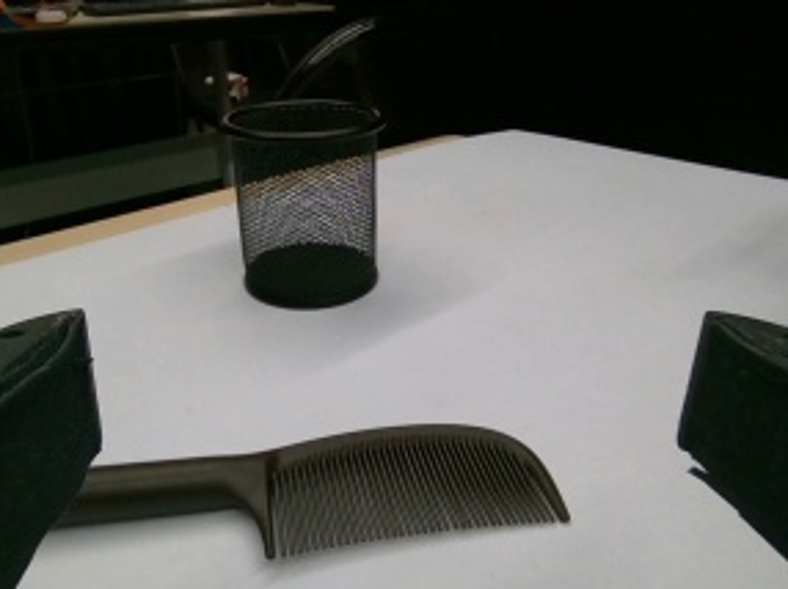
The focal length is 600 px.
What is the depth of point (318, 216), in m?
0.317
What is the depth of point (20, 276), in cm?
38.8
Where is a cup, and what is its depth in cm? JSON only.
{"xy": [301, 141], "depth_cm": 28.9}
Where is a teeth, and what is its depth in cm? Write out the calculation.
Position in the image: (422, 485)
Endpoints: (270, 504), (543, 471)
Size in pixels = √((543 − 270)² + (504 − 471)²) = 275 px
Physical size ≈ 10.3 cm
Distance = focal length × physical size ÷ size in pixels = 600 × 10.3 ÷ 275 = 22.5 cm
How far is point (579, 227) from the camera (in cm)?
44.6
